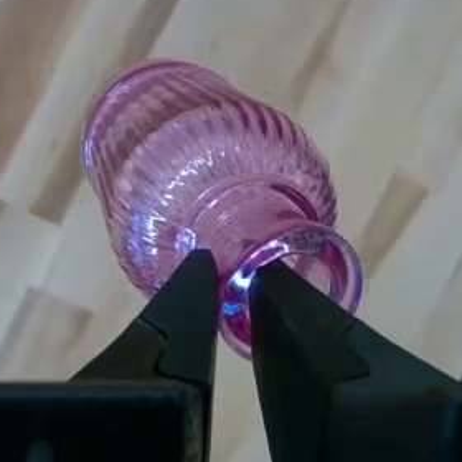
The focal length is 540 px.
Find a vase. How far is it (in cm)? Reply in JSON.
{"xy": [208, 177], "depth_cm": 12.1}
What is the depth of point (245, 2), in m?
0.327
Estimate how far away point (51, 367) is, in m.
0.334
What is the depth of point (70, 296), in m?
0.330
